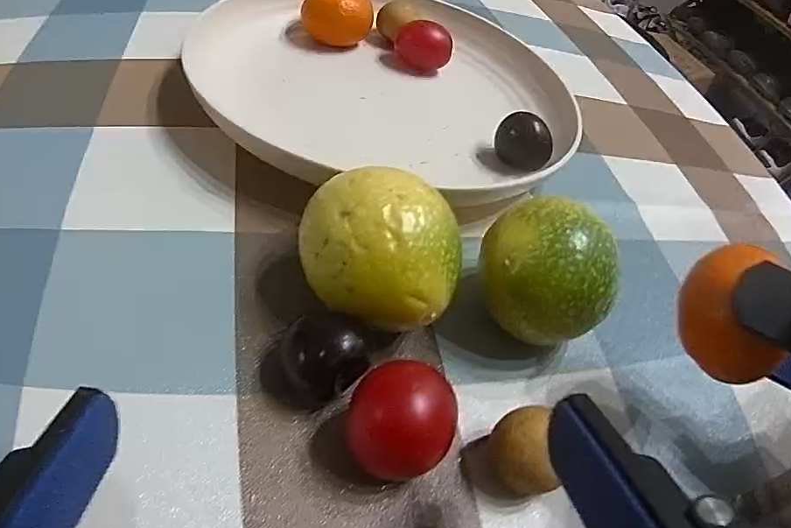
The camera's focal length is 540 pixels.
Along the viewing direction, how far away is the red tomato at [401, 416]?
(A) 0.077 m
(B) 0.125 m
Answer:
B
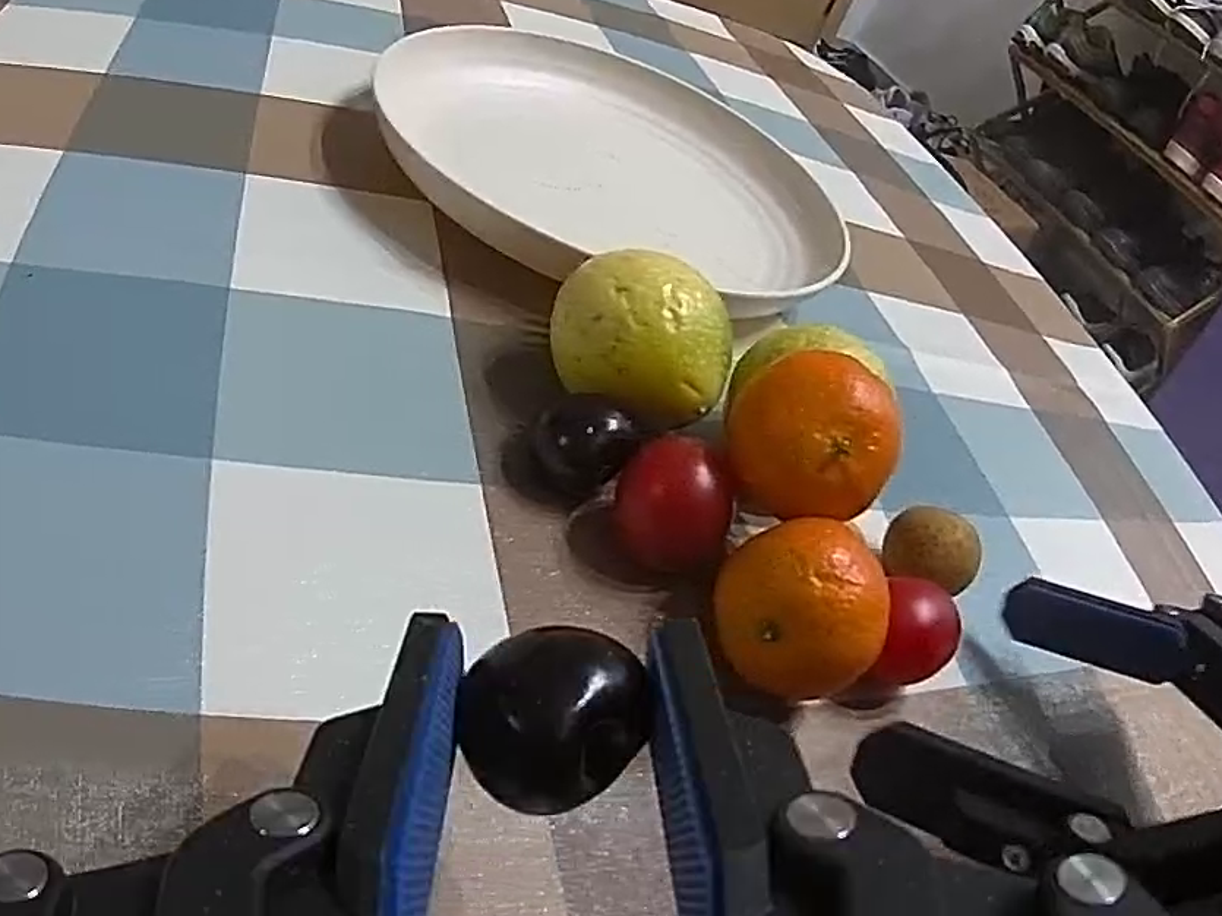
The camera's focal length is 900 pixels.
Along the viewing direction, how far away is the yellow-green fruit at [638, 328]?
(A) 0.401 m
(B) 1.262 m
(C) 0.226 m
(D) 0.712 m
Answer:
C
